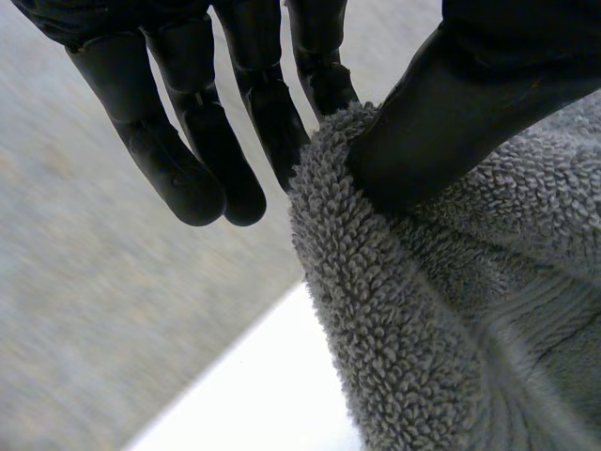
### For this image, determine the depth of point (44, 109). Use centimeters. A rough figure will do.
Approximately 53 cm.

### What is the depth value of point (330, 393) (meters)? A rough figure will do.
I'd estimate 0.41 m.

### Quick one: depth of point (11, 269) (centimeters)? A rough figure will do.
52 cm, roughly.

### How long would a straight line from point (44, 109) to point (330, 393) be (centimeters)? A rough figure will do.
That's roughly 55 cm.

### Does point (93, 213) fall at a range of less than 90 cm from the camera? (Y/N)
Y

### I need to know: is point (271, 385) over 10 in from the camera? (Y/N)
Y

